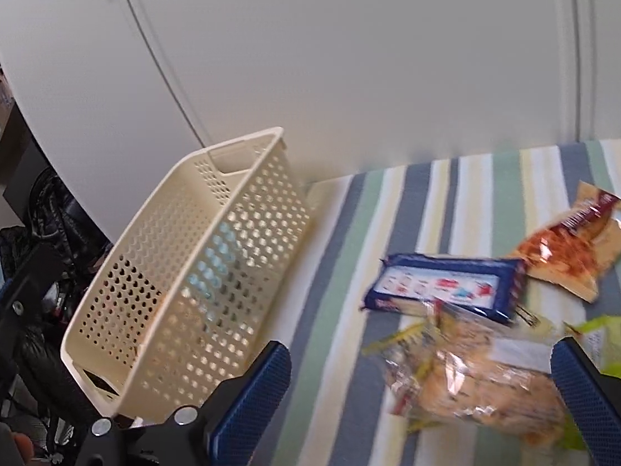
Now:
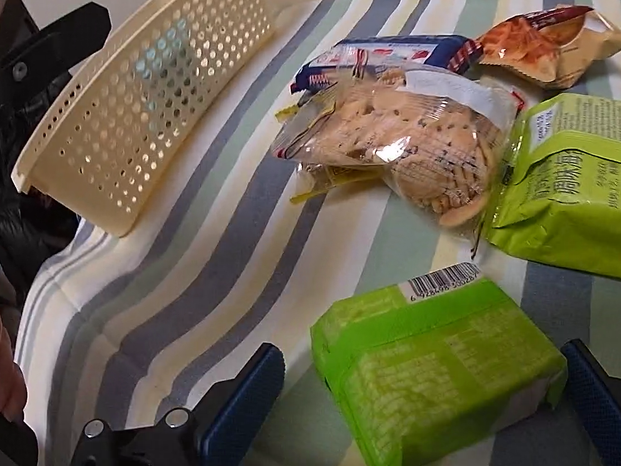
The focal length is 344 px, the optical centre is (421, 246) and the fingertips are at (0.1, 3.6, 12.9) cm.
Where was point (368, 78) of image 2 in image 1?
[450, 329]
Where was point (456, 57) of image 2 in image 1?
[513, 285]
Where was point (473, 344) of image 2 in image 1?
out of view
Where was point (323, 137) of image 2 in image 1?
[433, 402]
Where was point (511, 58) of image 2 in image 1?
[556, 269]
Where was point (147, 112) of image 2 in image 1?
[216, 330]
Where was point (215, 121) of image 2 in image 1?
[282, 329]
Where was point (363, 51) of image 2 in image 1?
[429, 283]
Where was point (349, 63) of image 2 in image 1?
[418, 296]
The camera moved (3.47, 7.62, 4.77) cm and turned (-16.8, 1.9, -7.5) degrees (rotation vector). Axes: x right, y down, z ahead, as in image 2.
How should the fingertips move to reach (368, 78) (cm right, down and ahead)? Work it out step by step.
Match in image 1: (450, 329)
Lens distortion: too large to triangulate
Depth ≈ 14.5 cm
Right of the camera ≈ -2.4 cm
Down from the camera ≈ -7.8 cm
Offset = (right, down, depth) - fingertips = (-2.4, -7.8, 14.5) - (0.1, 3.6, 12.9) = (-2.5, -11.4, 1.6) cm
Between the fingers? no
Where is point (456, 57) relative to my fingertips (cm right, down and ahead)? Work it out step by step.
Match in image 1: (513, 285)
Lens distortion: too large to triangulate
Depth ≈ 17.4 cm
Right of the camera ≈ 2.0 cm
Down from the camera ≈ -10.8 cm
Offset = (right, down, depth) - fingertips = (2.0, -10.8, 17.4) - (0.1, 3.6, 12.9) = (1.9, -14.4, 4.5) cm
Between the fingers? no
